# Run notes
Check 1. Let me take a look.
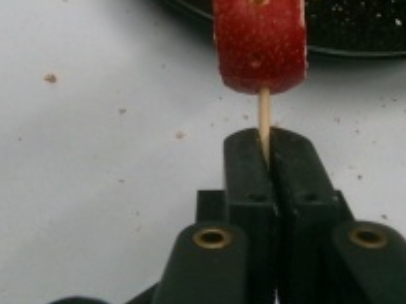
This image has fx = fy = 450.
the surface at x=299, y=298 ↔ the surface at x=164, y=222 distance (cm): 7.6
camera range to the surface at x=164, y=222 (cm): 14.8
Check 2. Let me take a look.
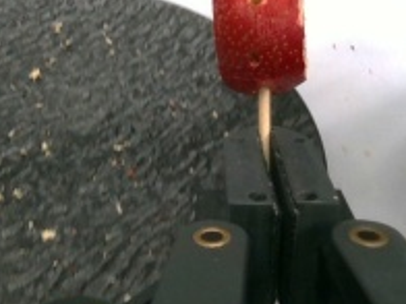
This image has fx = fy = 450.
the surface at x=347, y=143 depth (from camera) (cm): 24.4
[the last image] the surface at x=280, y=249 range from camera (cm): 8.3
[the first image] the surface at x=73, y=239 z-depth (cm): 14.2
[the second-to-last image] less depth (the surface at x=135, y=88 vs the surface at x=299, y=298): surface at x=299, y=298
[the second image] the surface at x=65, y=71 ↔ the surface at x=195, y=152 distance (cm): 7.7
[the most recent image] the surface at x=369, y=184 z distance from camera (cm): 22.6
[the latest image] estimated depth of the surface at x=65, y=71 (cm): 22.0
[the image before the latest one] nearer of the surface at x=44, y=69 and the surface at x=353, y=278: surface at x=353, y=278
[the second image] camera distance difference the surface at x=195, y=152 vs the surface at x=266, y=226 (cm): 12.4
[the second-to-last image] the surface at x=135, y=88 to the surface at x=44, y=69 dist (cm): 3.7
